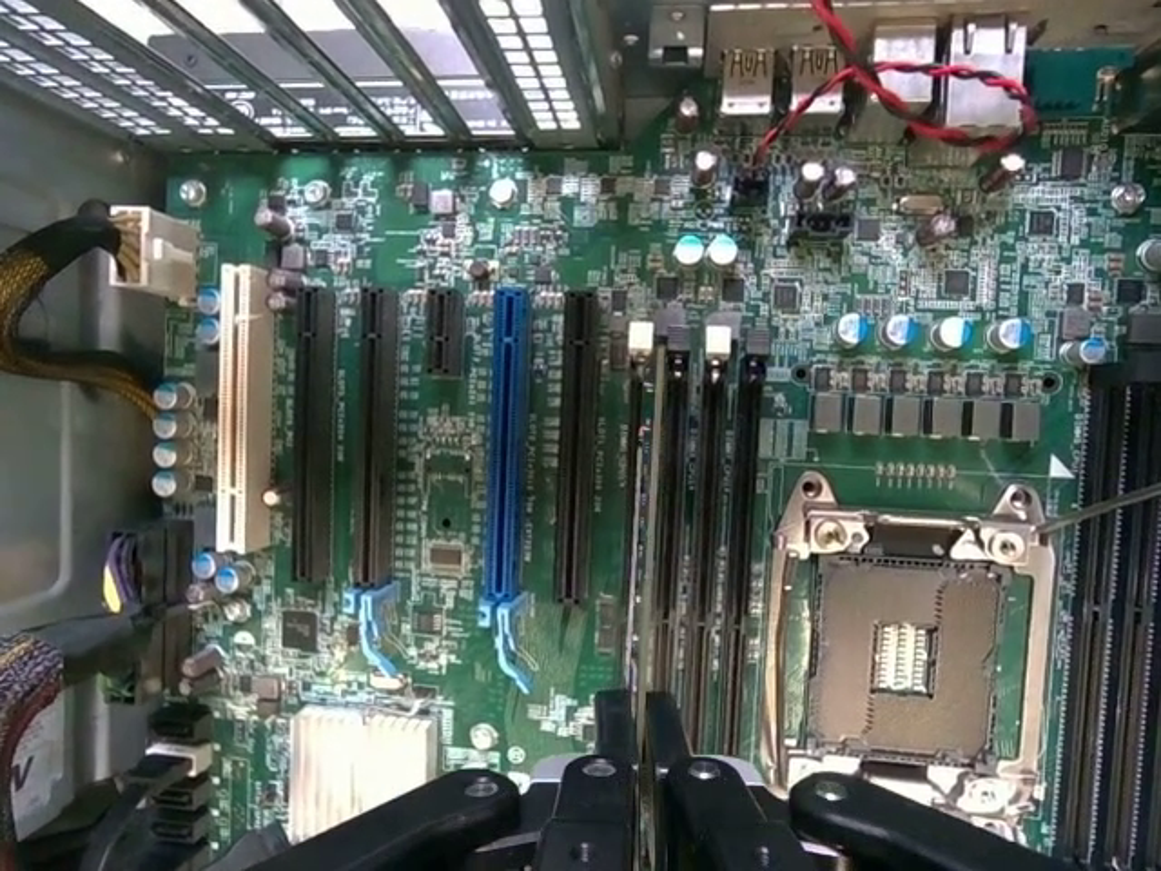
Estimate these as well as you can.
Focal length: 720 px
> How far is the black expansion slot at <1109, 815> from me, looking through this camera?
196mm
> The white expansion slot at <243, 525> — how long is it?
85mm
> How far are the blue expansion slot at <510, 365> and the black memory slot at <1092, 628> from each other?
178mm
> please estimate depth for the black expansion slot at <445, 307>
208mm
